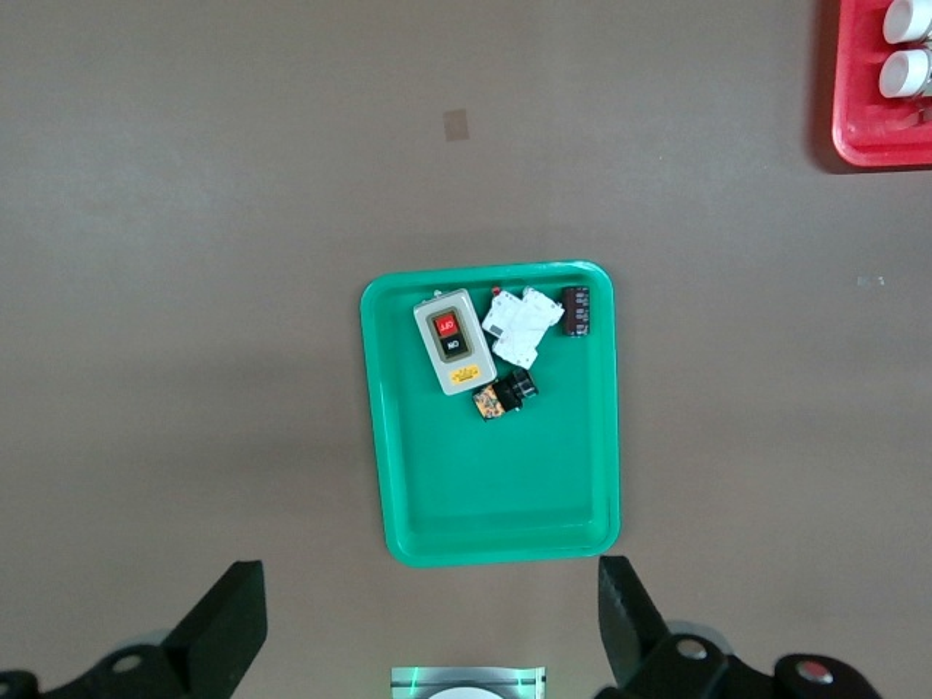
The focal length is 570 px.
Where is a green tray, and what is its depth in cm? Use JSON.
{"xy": [519, 487], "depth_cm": 64.9}
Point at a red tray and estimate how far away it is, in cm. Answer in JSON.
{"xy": [878, 131], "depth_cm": 57.1}
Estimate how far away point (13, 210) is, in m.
0.595
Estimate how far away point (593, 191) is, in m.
0.588
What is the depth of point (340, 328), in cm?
61.7
